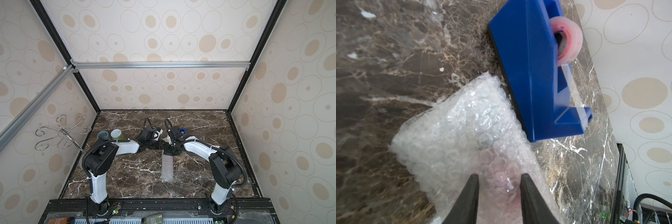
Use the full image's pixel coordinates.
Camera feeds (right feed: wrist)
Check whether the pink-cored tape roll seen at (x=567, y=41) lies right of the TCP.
yes

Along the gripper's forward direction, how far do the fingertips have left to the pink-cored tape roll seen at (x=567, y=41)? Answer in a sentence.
The pink-cored tape roll seen at (x=567, y=41) lies ahead of the gripper tips, along the gripper axis, by 3.0 in.

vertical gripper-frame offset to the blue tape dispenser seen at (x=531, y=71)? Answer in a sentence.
Looking through the wrist camera, the vertical separation between the gripper's forward line and the blue tape dispenser seen at (x=531, y=71) is 2.2 in up.

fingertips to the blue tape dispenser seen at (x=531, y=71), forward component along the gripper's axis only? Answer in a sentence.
Along the gripper's pointing direction, the blue tape dispenser seen at (x=531, y=71) lies ahead of the fingertips by 3.1 in.

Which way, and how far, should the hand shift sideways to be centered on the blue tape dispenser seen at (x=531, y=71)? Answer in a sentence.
I need to move sideways to line up with the blue tape dispenser seen at (x=531, y=71), and the move is 1.4 in right.

